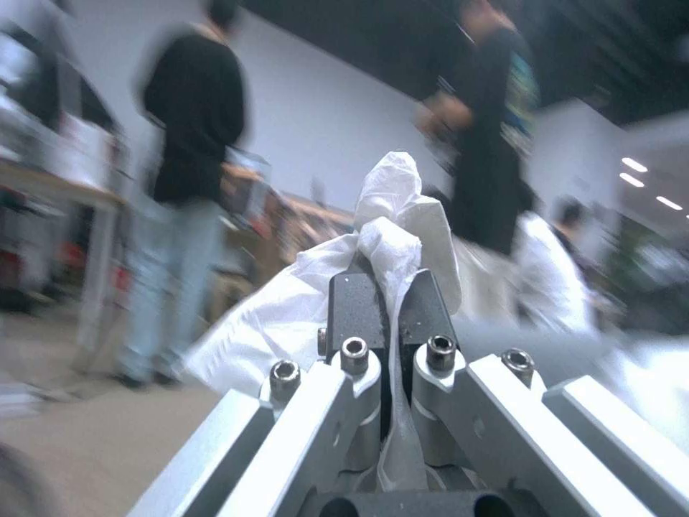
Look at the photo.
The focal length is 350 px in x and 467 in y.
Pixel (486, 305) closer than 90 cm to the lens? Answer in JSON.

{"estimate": false}

